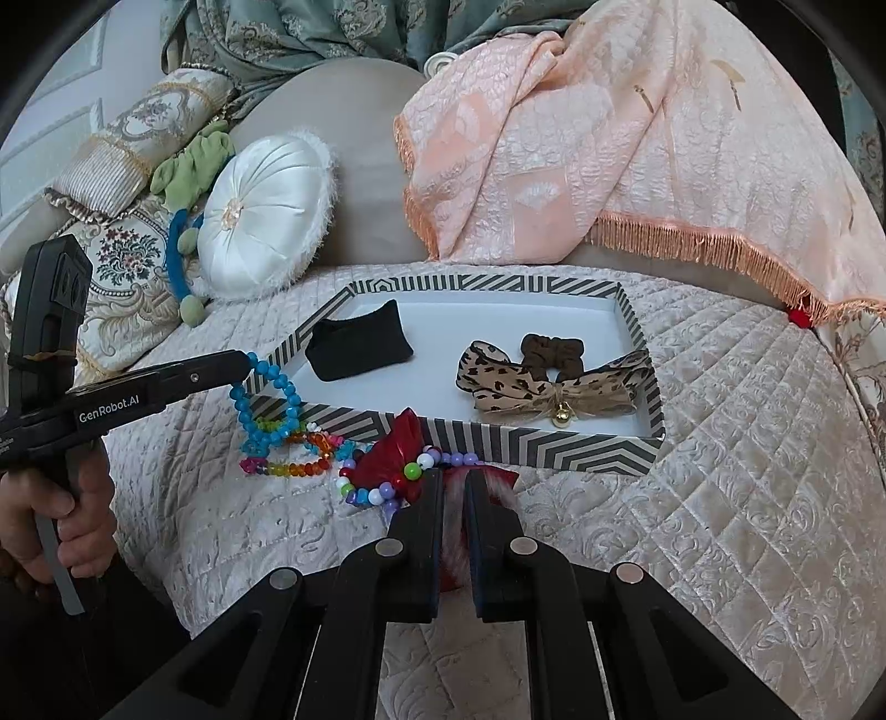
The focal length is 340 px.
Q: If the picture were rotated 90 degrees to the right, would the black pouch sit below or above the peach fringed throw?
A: above
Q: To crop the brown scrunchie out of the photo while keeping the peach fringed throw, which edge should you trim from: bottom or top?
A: bottom
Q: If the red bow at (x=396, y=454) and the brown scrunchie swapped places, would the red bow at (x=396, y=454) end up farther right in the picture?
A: yes
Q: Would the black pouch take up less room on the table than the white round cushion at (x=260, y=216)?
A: yes
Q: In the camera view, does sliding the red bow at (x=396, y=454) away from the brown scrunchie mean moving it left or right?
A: left
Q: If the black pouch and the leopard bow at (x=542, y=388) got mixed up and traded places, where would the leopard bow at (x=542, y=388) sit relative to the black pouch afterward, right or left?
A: left
